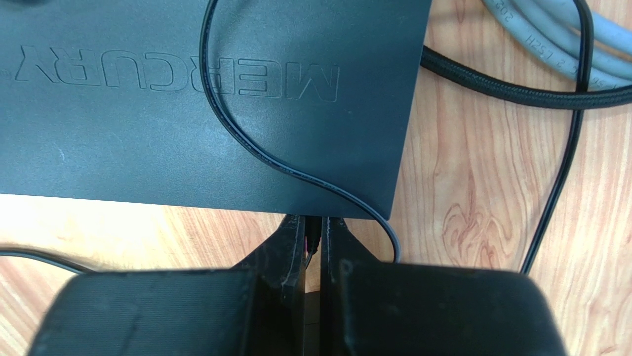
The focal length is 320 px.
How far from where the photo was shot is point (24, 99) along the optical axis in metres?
0.101

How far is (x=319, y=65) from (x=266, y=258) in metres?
0.059

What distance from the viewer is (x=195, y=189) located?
0.375ft

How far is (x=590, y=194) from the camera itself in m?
0.148

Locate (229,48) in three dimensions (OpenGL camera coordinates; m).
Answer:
(-0.025, 0.039, -0.095)

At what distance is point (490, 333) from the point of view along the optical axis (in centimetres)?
3.0

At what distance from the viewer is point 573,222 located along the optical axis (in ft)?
0.505

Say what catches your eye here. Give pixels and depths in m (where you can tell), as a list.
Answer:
- thin cable [245,141]
- switch [200,97]: 0.101 m

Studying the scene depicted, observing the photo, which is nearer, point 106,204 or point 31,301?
point 106,204

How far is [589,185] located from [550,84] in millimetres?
55

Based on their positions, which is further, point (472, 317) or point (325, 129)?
point (325, 129)

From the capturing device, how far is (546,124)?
13.5cm

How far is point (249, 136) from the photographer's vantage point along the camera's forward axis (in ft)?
0.350

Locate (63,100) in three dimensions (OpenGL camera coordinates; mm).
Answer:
(-80, 25, -102)

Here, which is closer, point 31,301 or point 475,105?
point 475,105

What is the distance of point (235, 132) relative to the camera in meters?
0.105

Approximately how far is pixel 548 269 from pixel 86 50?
0.223 meters

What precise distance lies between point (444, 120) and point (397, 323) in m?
0.120
